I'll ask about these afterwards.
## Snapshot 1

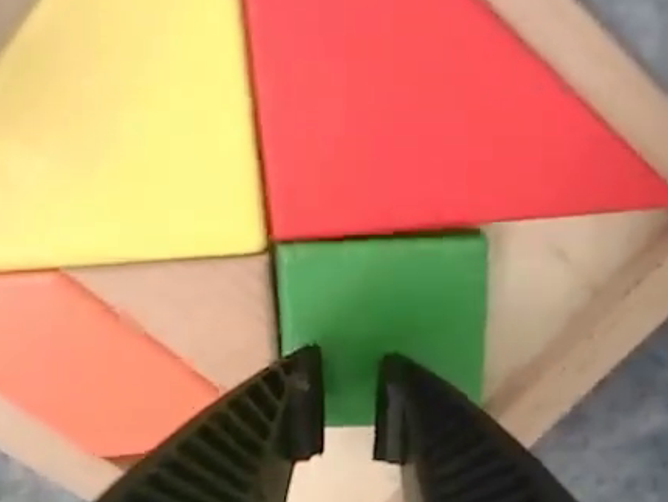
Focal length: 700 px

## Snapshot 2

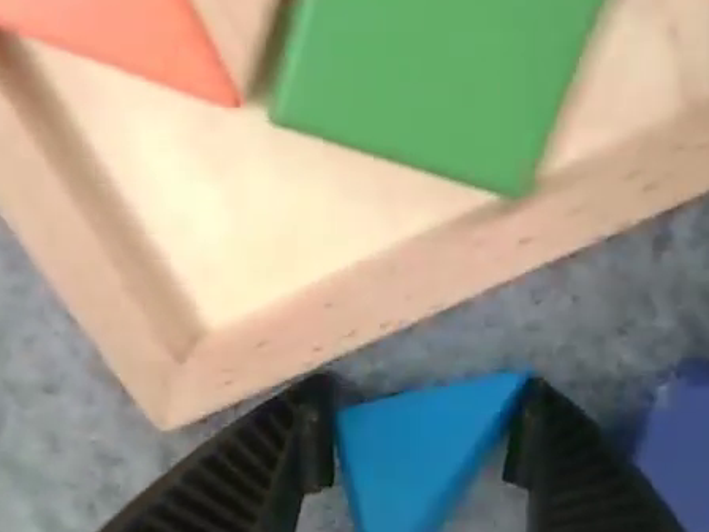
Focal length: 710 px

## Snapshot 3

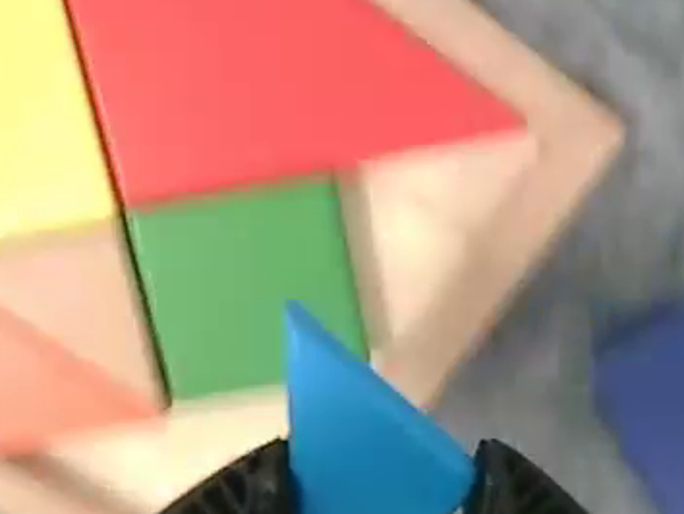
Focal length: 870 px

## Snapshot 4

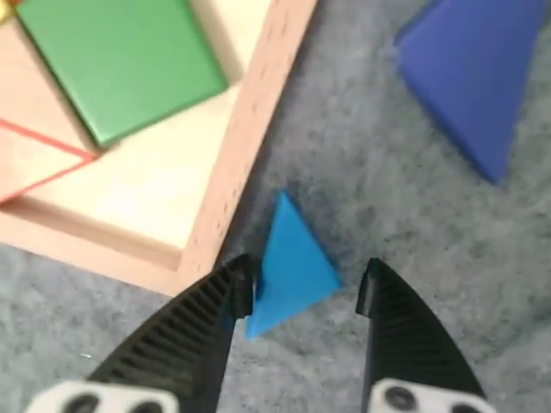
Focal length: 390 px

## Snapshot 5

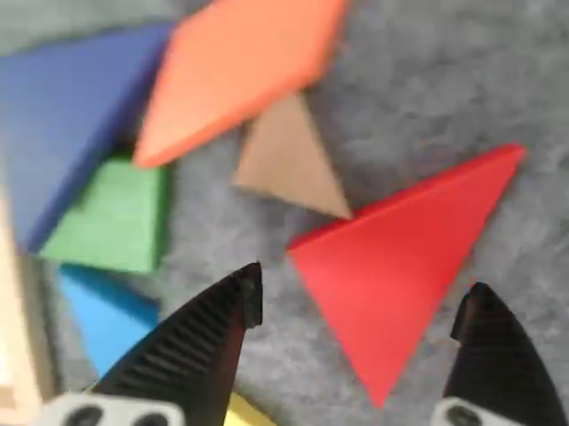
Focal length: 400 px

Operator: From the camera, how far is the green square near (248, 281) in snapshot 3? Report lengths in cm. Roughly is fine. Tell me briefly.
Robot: It's 15 centimetres away.
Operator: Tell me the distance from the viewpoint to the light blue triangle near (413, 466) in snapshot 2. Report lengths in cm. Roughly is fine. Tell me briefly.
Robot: That's 11 centimetres.
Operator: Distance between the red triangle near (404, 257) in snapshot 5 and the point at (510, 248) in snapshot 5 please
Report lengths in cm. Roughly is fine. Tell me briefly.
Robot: My estimate is 4 centimetres.
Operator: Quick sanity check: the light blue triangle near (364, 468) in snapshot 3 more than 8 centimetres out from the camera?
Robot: Yes.
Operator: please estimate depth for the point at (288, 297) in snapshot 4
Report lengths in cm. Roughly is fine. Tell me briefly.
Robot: Its depth is about 12 centimetres.
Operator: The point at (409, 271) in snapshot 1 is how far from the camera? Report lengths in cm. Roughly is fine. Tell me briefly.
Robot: I'd say 12 centimetres.
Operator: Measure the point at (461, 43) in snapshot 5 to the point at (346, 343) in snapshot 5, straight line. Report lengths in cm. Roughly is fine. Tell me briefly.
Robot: 9 centimetres
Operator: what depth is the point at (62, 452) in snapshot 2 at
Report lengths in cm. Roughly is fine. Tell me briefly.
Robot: Approximately 12 centimetres.
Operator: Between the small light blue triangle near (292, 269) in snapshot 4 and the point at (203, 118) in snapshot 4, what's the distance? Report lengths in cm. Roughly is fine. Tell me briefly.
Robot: I get 5 centimetres.
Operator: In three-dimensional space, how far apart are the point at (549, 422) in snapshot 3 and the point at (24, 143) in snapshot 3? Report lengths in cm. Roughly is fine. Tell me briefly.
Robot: It comes to 11 centimetres.
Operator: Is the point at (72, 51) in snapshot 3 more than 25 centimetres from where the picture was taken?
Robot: No.
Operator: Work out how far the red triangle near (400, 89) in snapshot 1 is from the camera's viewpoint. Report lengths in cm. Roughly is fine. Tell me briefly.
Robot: Approximately 11 centimetres.
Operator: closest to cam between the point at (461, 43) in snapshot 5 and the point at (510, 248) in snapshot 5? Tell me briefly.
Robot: The point at (461, 43) in snapshot 5 is nearer.
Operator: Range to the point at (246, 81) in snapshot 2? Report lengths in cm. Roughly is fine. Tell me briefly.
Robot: 9 centimetres, roughly.
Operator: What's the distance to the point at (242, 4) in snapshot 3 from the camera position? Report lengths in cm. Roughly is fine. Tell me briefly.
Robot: Roughly 15 centimetres from the viewpoint.
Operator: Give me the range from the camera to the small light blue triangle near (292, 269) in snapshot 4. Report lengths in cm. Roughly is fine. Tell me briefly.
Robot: The depth is 11 centimetres.
